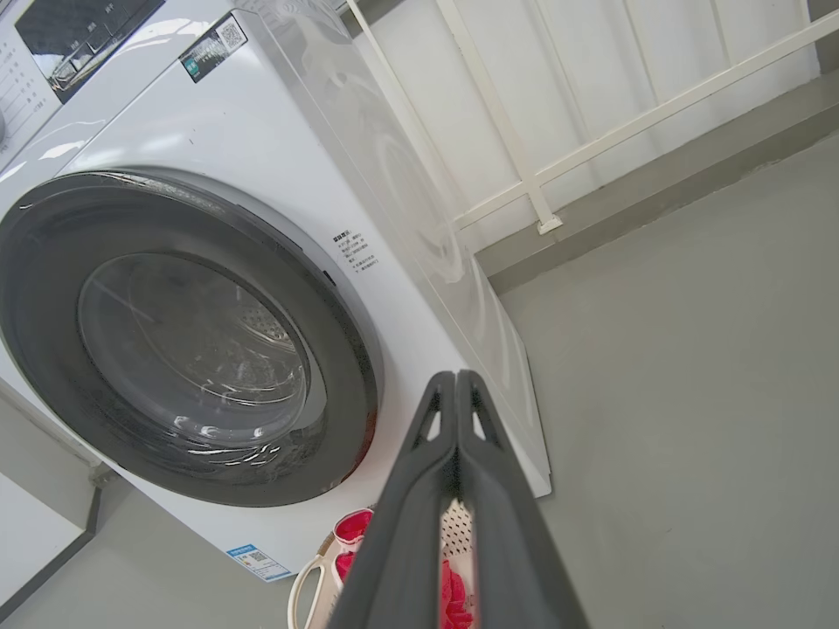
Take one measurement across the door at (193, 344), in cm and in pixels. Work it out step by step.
True size ≈ 45.3 cm
Edges: (8, 214), (359, 461)
Apparent size = sqrt((359 - 8)^2 + (461 - 214)^2) = 429 px
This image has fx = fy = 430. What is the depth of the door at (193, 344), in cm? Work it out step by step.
Distance from the camera = focal length * true size / apparent size = 430 * 45.3 / 429 = 45.4 cm
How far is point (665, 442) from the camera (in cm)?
61.0
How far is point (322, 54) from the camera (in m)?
0.524
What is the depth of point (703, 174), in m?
1.094
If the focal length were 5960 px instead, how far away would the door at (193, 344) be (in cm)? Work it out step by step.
Distance from the camera = focal length * true size / apparent size = 5960 * 45.3 / 429 = 629.3 cm
